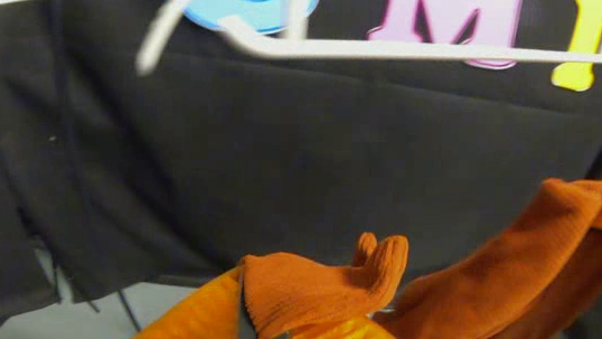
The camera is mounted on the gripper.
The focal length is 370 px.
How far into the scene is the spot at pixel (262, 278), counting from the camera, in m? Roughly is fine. That's 0.13 m.
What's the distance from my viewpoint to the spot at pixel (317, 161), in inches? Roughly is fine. 33 in, roughly.
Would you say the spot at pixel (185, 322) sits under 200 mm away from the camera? yes
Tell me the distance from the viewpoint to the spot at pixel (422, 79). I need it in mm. I'd estimate 668 mm.
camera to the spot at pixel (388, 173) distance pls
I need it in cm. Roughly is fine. 81 cm or so.
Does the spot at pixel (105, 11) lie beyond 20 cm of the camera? yes
